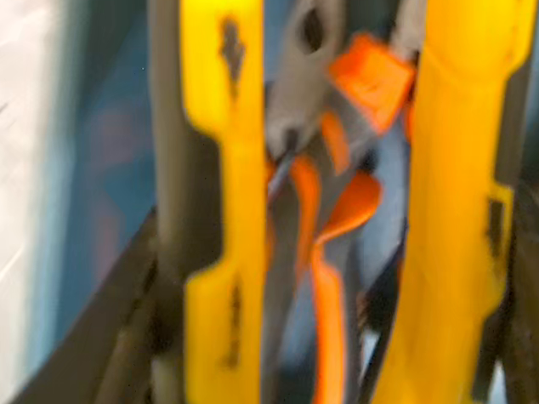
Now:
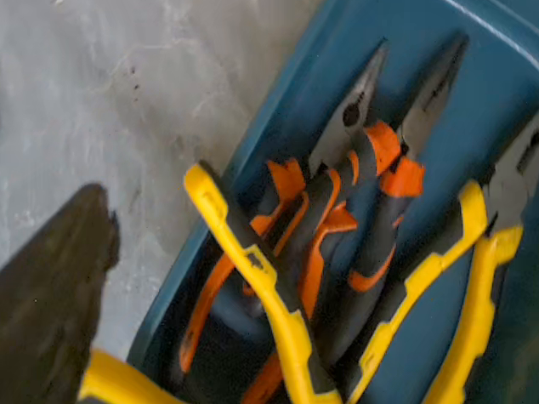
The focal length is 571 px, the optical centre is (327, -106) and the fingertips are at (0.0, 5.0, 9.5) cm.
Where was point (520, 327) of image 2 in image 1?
out of view
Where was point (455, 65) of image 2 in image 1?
out of view
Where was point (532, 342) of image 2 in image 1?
out of view
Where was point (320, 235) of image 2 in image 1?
[315, 253]
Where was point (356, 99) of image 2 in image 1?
[314, 1]
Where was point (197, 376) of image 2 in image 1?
out of view
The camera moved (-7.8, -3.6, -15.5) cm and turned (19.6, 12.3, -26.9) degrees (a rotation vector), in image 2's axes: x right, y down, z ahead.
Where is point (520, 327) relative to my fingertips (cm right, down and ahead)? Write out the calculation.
In image 1: out of view, so can't triangulate
Estimated depth ≈ 27.6 cm
Right of the camera ≈ 9.3 cm
Down from the camera ≈ 19.7 cm
Offset = (right, down, depth) - fingertips = (9.3, 19.7, 27.6) - (0.0, 5.0, 9.5) = (9.3, 14.7, 18.1) cm
Would closing now pinch that exact spot? no
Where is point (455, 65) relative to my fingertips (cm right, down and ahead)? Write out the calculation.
In image 1: out of view, so can't triangulate
Estimated depth ≈ 30.7 cm
Right of the camera ≈ 6.9 cm
Down from the camera ≈ 8.7 cm
Offset = (right, down, depth) - fingertips = (6.9, 8.7, 30.7) - (0.0, 5.0, 9.5) = (6.9, 3.7, 21.2) cm
Would closing now pinch that exact spot? no
